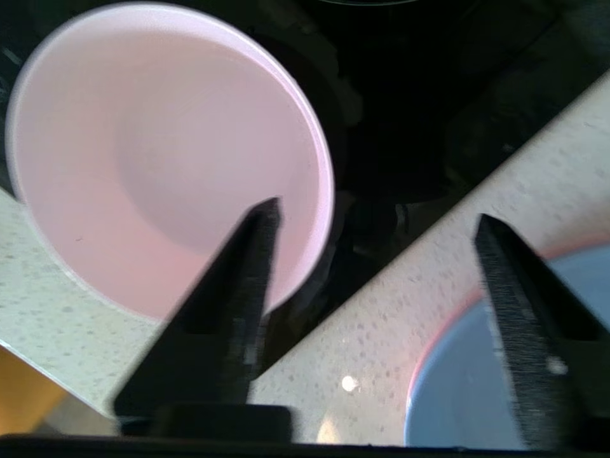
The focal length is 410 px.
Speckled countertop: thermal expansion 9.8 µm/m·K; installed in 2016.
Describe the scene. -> A close view looks down on a pale speckled countertop beside a glossy black surface. A round dish sits at the upper left, and part of another shows at the lower right. Two dark gripper fingers reach in from the bottom.
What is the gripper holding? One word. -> Nothing
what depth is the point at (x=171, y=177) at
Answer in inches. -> 8.0 in.
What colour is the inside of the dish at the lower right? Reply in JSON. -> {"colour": "blue-grey"}
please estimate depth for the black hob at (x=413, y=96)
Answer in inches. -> 7.3 in.
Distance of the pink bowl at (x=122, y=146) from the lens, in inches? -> 7.7 in.
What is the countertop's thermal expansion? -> 9.8 µm/m·K
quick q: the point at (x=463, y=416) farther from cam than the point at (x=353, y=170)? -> Yep.
